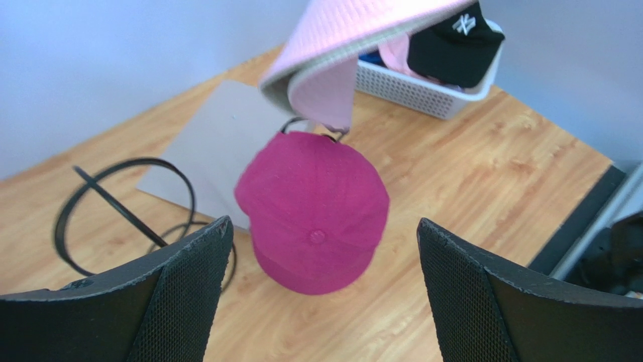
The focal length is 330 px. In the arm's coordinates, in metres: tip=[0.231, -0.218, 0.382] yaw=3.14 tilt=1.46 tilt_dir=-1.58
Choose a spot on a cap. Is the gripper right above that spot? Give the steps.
Cap: pixel (311, 195)
Spot straight below the gripper: (319, 344)
Offset right in the picture: about -0.011 m
Offset up in the picture: about 0.098 m
Picture right, in the arm's axes = (cos(yaw), sin(yaw)) = (cos(3.14), sin(3.14)) = (-1.000, 0.002)
Picture up, in the arm's axes = (-sin(yaw), cos(yaw)) = (-0.002, -1.000)
Move = offset right * picture right + offset up * picture up = -0.011 * (-1.000, 0.002) + 0.098 * (-0.002, -1.000) = (0.011, -0.098) m
New position = tip + move = (0.231, -0.218) + (0.011, -0.098) = (0.242, -0.316) m
Length of the move = sqrt(0.011^2 + (-0.098)^2) = 0.099 m
Lined up (within 0.02 m)? 0.099 >= 0.02, so no
